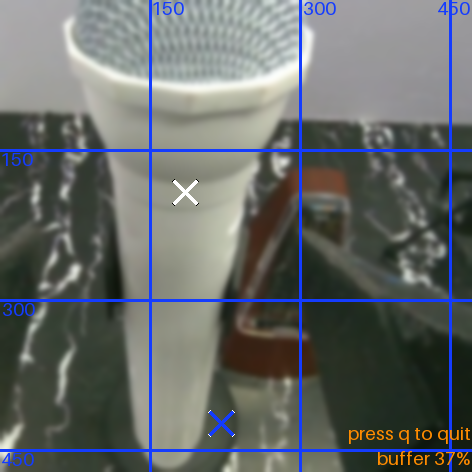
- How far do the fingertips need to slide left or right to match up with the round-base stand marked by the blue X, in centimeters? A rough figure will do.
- Right by 4 centimeters.
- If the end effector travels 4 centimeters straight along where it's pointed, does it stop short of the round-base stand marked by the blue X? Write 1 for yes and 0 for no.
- 0
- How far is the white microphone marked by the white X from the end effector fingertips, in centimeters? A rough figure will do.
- 5 centimeters.
